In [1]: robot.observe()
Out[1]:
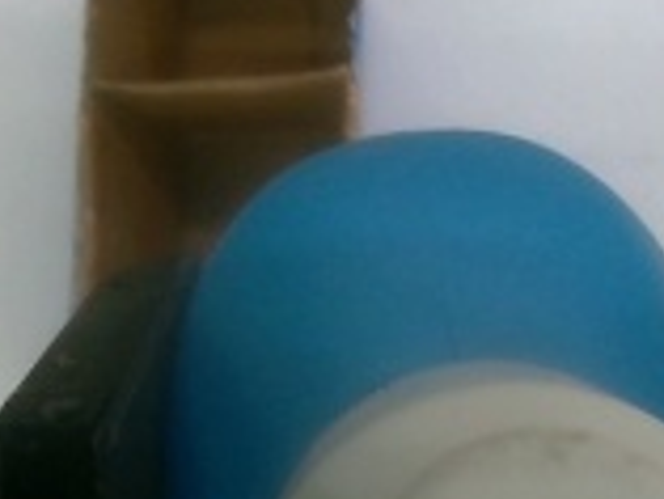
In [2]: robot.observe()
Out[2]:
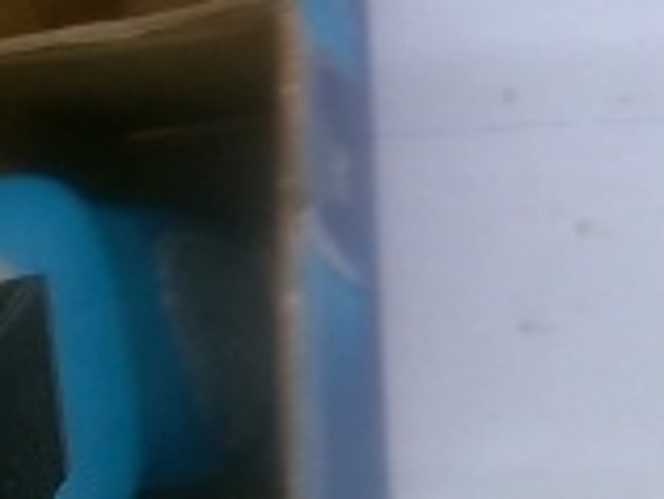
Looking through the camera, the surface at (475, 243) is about 13.2 inches away.
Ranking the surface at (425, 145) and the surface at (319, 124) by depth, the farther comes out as the surface at (425, 145).
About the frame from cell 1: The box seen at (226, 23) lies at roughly 19.2 inches from the camera.
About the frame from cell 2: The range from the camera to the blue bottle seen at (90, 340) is 8.2 inches.
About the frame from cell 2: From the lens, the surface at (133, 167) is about 13.5 inches away.
